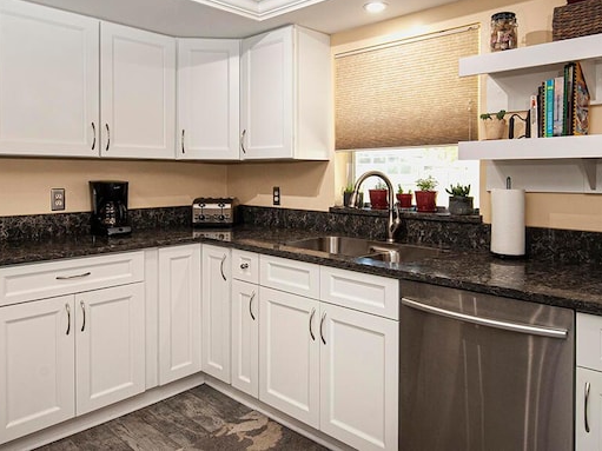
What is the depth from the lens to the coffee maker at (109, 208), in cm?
293.2
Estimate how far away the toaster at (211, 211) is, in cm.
336.7
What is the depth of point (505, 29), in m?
2.102
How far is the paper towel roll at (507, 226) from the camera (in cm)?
212.1
